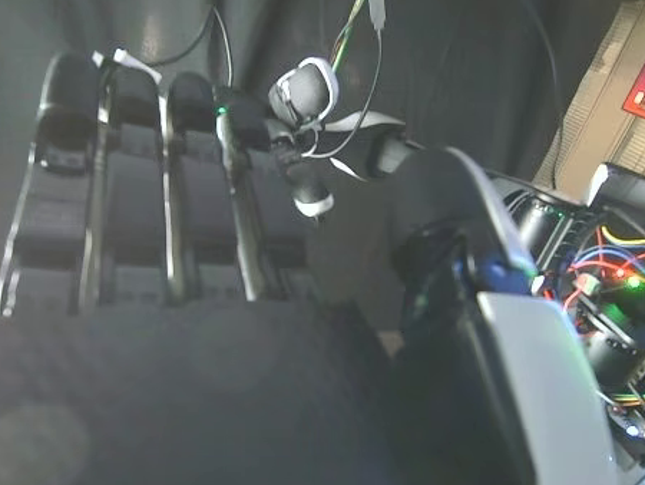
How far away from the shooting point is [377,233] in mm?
1151

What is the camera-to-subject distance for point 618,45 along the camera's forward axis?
42.88 inches

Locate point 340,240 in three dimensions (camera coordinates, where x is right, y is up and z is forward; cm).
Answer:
(4.2, 0.5, 112.6)

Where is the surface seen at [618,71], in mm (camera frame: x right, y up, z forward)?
(702, 406, 1100)

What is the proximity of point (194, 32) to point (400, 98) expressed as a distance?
0.448 meters

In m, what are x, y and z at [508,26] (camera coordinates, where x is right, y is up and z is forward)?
(0.397, 0.462, 0.994)

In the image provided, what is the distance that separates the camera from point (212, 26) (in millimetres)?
751

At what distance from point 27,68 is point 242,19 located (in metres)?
0.353

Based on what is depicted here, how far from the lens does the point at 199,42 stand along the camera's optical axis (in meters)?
0.760

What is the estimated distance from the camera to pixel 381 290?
1257 mm

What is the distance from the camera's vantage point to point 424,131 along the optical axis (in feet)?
3.472

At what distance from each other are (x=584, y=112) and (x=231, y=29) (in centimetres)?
89.6

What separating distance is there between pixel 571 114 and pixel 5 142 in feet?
4.114

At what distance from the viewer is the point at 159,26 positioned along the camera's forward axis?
2.387ft

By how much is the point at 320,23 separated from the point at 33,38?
0.472 metres

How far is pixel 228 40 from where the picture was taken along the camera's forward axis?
0.775 meters

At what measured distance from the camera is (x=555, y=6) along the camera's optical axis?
1011mm
